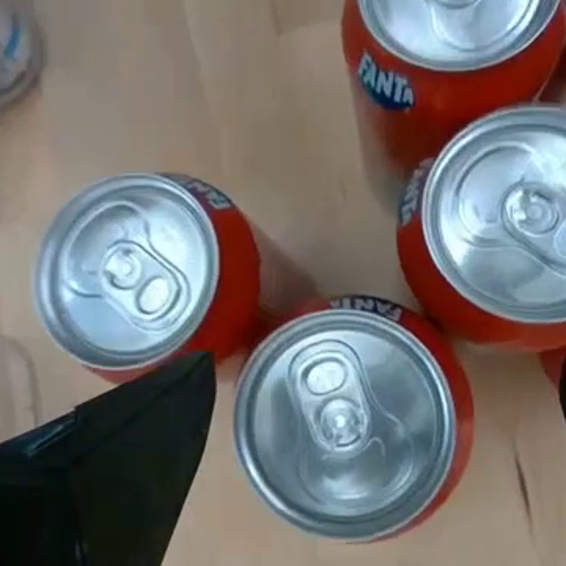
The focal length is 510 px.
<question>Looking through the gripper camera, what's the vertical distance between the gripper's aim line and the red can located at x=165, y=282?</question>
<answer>1.1 cm up</answer>
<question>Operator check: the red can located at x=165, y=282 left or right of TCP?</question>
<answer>Left</answer>
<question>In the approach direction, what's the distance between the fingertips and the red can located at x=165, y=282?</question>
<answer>3.0 cm</answer>
